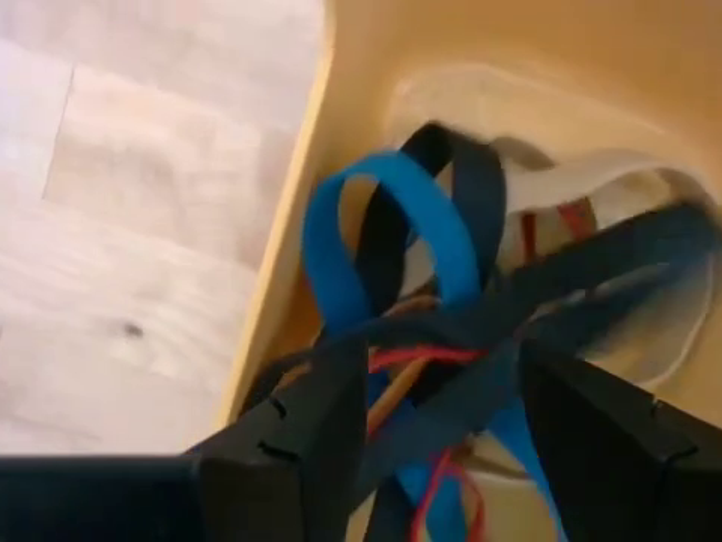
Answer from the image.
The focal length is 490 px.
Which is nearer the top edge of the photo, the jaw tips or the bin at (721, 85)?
the bin at (721, 85)
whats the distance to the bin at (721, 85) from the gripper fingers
approx. 4.0 inches
